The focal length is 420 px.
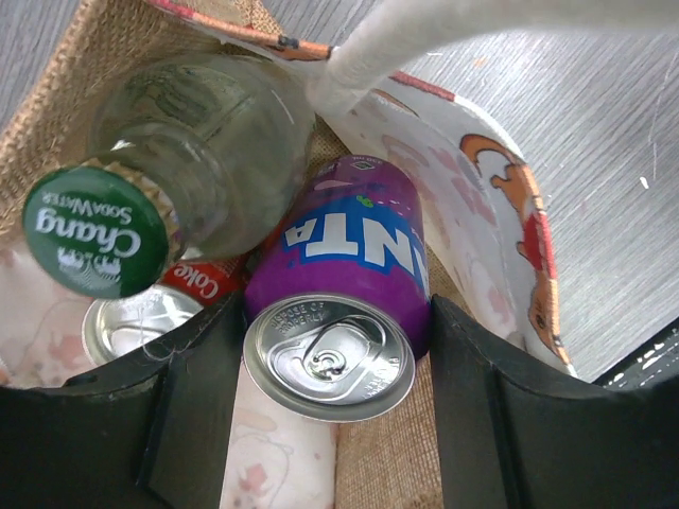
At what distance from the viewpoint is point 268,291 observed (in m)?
0.13

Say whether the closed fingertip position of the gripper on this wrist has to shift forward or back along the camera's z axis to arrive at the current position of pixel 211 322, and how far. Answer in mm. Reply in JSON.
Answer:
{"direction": "back", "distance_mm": 38}

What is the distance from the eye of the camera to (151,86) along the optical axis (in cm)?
10.4

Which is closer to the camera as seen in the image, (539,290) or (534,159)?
(539,290)

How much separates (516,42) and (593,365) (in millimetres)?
225

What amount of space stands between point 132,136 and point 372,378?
0.10 metres

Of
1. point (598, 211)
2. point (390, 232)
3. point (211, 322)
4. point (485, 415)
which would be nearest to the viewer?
point (485, 415)

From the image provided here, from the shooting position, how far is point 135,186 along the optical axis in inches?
2.94

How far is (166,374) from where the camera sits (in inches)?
3.13

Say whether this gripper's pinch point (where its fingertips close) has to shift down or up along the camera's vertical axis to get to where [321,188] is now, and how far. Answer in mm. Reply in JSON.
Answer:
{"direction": "up", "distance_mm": 45}

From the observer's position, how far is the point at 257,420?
0.698 feet

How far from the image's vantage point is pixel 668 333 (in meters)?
0.28

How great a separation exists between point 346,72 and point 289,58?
1.6 cm

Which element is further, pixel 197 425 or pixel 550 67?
pixel 550 67

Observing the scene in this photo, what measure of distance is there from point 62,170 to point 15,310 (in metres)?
0.11

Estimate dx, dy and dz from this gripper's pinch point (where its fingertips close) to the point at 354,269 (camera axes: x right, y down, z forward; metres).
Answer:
(0.007, -0.013, -0.025)

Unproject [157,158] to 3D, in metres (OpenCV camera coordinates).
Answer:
(-0.038, -0.020, 0.086)

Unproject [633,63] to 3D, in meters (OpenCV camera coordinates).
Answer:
(0.153, -0.101, 0.214)

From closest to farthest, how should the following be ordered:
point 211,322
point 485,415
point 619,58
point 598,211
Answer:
point 485,415, point 211,322, point 619,58, point 598,211

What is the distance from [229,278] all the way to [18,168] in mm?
72

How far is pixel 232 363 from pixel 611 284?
0.25 meters

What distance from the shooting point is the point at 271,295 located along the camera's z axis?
126 millimetres

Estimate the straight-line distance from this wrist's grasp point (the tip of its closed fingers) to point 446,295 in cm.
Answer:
13.5

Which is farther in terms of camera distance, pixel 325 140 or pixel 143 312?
pixel 325 140

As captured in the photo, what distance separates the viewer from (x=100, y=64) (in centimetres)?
9.4

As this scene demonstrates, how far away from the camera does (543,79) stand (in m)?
0.22

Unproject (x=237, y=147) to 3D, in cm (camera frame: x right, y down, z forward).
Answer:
(-2.7, -2.8, 10.9)
